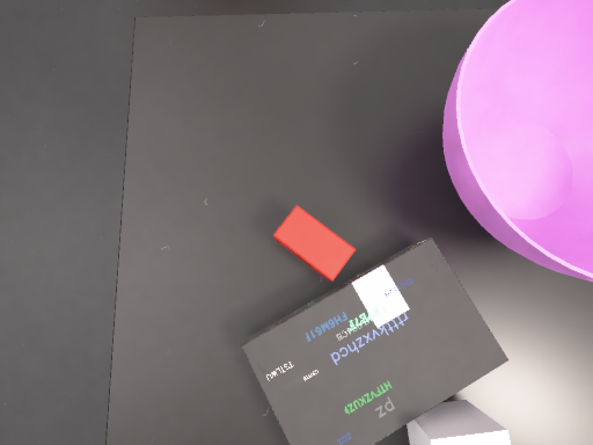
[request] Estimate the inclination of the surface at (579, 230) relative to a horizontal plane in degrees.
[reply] 47
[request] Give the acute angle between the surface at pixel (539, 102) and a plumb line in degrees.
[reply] 47
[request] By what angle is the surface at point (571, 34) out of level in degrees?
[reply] 65
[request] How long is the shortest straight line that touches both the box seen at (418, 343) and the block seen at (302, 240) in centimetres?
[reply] 0.9
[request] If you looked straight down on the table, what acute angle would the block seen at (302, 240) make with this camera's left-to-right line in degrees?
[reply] 38
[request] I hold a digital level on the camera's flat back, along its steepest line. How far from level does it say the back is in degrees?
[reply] 10
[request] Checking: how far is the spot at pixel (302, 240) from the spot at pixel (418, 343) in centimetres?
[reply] 12.0
